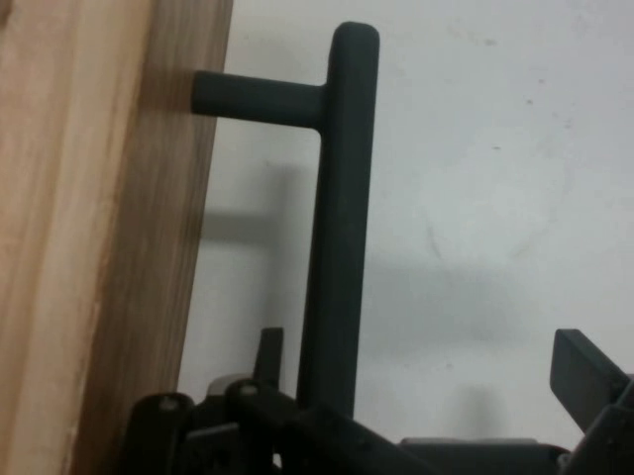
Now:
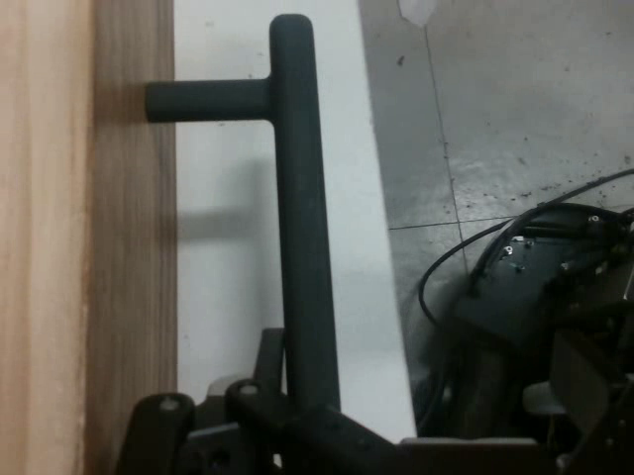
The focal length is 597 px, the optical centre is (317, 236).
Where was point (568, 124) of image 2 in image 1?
out of view
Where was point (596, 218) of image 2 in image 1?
out of view
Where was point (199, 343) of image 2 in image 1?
[462, 370]
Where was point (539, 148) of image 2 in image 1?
out of view
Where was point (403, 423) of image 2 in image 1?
out of view
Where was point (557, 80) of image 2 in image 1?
out of view
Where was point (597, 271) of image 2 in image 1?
out of view
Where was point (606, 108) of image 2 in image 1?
out of view
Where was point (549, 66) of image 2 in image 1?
out of view
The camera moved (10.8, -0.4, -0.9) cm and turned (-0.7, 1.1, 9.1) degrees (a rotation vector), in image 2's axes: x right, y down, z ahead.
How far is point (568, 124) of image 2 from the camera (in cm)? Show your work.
Same point in image 1: out of view, so can't triangulate
Estimated depth: about 88.7 cm
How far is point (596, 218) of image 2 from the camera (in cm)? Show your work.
Same point in image 1: out of view, so can't triangulate
Estimated depth: about 68.5 cm
